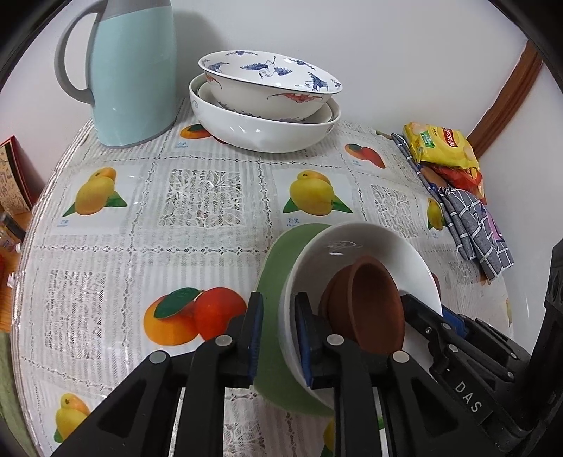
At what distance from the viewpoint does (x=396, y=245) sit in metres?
0.137

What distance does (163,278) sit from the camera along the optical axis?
0.155 m

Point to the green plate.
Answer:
(271,316)

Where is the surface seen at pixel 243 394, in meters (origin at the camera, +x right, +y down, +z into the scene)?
(-0.025, 0.111, 0.131)

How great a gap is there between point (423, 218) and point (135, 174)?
1.316ft

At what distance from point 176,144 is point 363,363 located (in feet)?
0.919

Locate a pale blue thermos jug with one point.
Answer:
(135, 74)

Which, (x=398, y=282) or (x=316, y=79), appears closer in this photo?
(x=398, y=282)

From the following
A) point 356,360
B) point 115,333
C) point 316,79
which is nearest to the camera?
point 356,360

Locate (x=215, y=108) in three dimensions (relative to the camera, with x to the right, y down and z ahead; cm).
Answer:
(-5.9, -12.9, 16.9)

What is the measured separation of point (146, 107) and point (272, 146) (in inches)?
6.55

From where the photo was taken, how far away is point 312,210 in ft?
0.725

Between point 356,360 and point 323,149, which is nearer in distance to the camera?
point 356,360

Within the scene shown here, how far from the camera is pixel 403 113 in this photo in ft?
1.229

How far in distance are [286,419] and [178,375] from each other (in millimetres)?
119

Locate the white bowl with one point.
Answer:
[371,250]

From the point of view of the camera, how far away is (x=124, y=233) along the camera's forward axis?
16.0cm

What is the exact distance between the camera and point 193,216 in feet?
0.612

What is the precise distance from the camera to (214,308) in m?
0.156

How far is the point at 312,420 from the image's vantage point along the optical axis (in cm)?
13.1
